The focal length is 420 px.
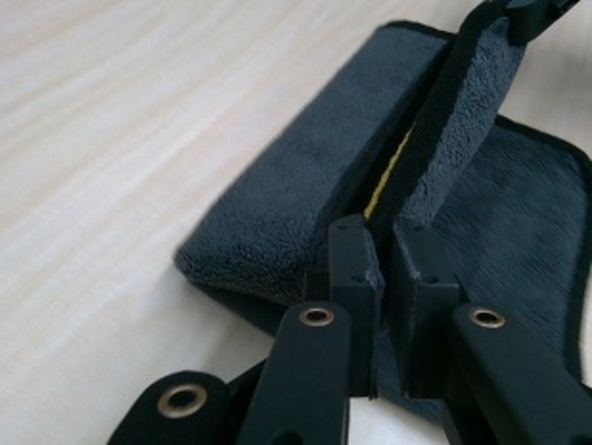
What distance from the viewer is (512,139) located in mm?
249

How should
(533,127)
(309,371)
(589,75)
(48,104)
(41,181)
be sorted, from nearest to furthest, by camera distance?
(309,371) → (41,181) → (48,104) → (533,127) → (589,75)

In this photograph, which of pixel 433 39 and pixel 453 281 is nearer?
pixel 453 281

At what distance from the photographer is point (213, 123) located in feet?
0.755

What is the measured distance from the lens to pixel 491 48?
0.581ft

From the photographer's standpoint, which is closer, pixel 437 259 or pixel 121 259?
pixel 437 259

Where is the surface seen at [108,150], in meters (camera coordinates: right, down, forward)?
(-0.091, -0.035, 0.212)

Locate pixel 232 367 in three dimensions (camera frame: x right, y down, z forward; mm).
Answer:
(-23, 55, 160)

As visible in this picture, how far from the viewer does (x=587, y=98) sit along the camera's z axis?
11.32 inches

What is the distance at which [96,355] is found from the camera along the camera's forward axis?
158mm

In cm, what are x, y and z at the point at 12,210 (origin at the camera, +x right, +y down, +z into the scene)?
(-12.0, -0.5, 18.9)

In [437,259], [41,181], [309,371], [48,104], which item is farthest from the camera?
[48,104]

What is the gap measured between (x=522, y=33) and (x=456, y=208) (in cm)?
8.8

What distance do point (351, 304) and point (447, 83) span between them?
124 mm

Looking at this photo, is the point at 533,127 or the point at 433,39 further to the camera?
the point at 533,127

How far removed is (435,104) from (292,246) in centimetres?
8.0

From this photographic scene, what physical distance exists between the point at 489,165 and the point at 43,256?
22.9 centimetres

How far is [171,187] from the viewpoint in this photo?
0.204 meters

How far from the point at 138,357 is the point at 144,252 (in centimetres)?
4.5

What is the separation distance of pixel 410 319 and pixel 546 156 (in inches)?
8.78

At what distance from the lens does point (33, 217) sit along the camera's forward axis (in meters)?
0.187

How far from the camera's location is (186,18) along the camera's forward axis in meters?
0.281

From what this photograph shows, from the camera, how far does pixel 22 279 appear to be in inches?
6.77
